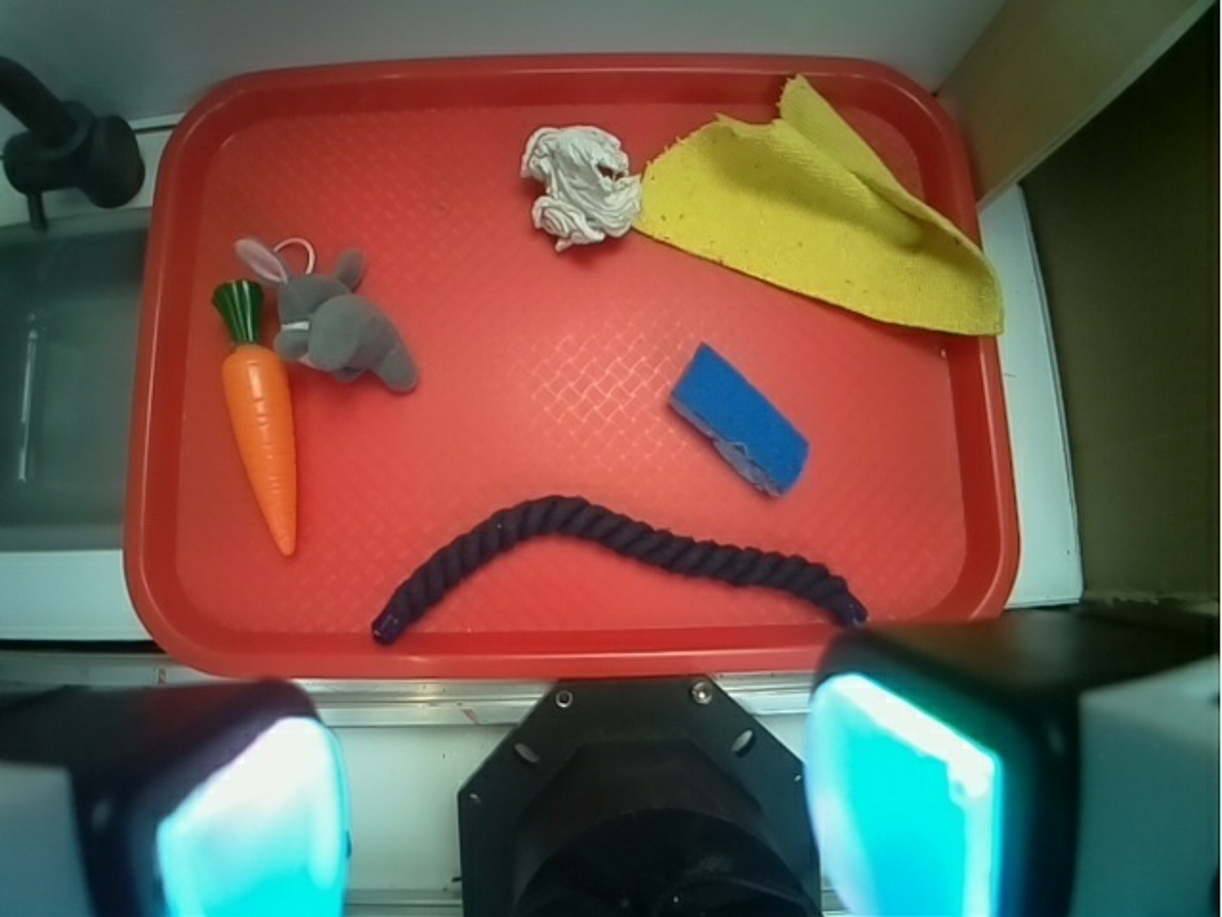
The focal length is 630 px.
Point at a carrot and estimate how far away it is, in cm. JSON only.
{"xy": [264, 438], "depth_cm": 27.1}
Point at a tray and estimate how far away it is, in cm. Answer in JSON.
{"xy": [571, 629], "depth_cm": 28.4}
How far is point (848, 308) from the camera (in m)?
0.305
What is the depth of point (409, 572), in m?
0.286
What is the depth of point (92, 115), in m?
0.285
